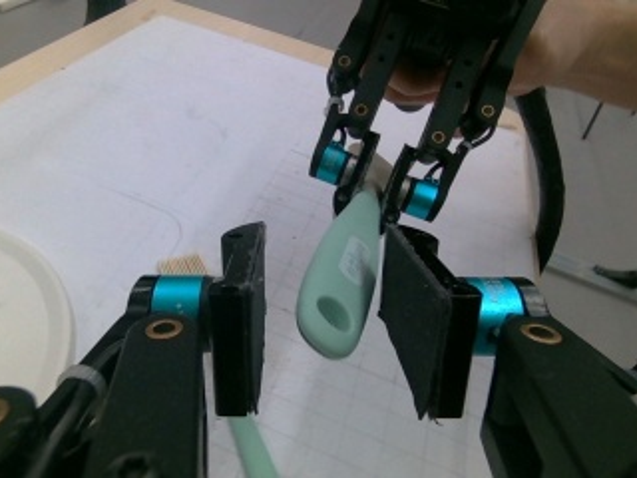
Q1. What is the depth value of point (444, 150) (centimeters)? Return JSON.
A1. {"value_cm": 17.7}

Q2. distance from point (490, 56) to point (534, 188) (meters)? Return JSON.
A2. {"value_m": 0.339}

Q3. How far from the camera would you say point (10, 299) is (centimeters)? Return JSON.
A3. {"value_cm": 24.4}

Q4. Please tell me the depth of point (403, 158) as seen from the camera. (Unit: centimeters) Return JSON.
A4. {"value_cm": 17.7}

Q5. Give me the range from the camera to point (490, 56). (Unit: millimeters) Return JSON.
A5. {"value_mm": 184}

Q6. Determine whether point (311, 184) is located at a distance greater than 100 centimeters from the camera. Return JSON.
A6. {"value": false}

